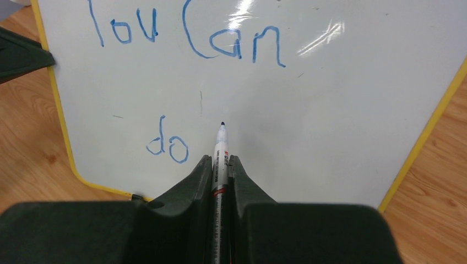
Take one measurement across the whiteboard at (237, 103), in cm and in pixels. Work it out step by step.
Real size ≈ 34.0 cm
Endpoints: (59, 103), (438, 103)
Apparent size = 438 − 59 = 379 px
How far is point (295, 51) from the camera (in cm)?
18.0
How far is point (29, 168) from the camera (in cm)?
34.3
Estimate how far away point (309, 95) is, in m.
0.193
